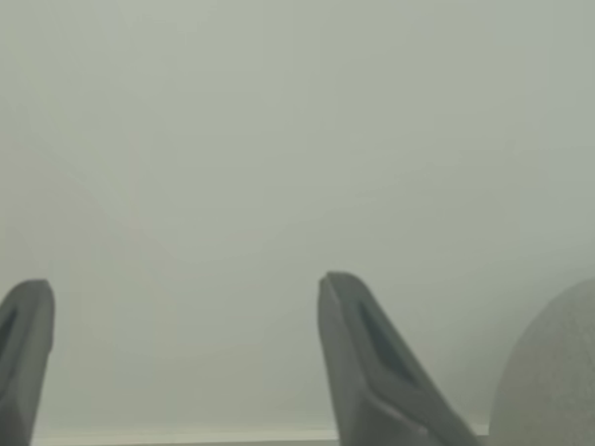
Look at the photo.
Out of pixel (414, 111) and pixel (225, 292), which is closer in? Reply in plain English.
Of pixel (414, 111) and pixel (225, 292), the lower depth value goes to pixel (414, 111).
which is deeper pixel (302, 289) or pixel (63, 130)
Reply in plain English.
Between pixel (302, 289) and pixel (63, 130), the one lying at greater depth is pixel (302, 289).
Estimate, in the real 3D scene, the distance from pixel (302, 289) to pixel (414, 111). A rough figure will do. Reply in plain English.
The vector from pixel (302, 289) to pixel (414, 111) has a length of 19 centimetres.
